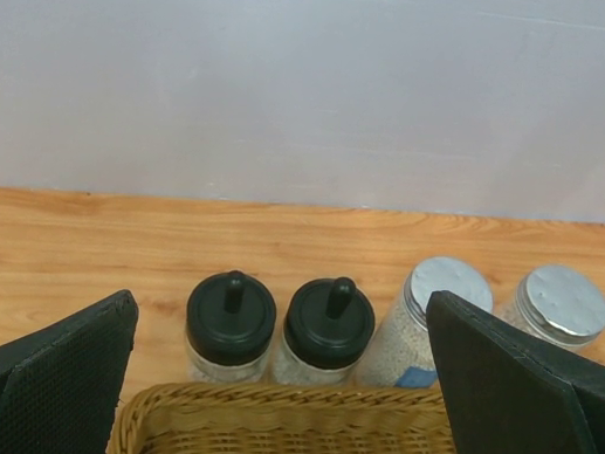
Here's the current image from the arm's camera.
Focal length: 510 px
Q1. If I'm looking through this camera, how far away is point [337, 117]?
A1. It's about 47 centimetres away.

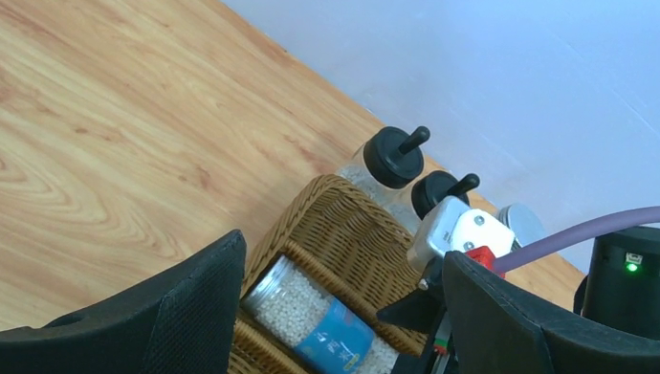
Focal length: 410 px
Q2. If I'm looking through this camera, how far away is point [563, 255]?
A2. It's about 67 centimetres away.

